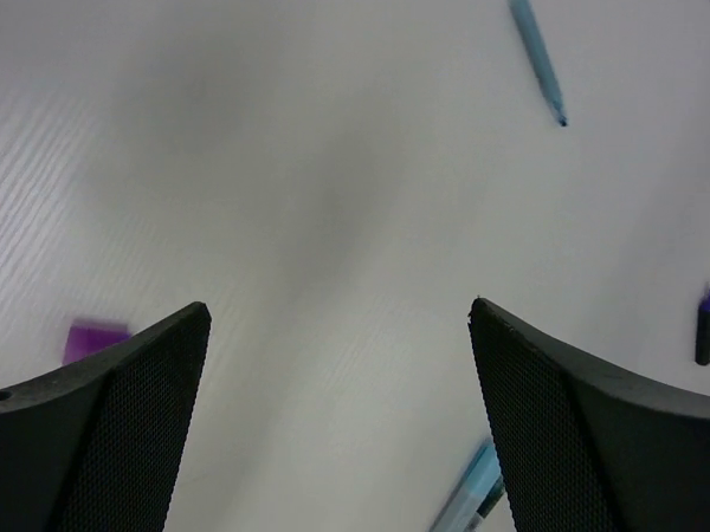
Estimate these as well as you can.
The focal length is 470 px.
**What's the distance between the gripper's fingertips and the thin blue pen at pixel <520, 5>?**
10.9 in from the fingertips.

